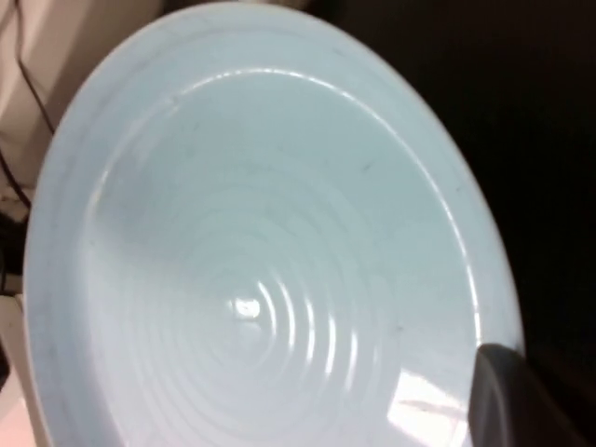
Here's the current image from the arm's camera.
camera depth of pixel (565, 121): 25.1 centimetres
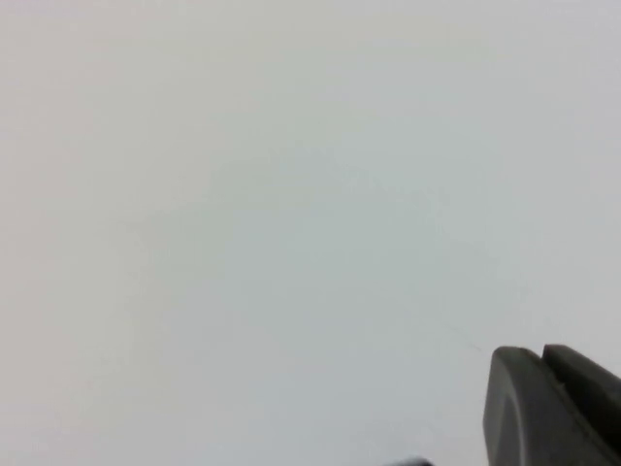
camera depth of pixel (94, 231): 55.2 centimetres
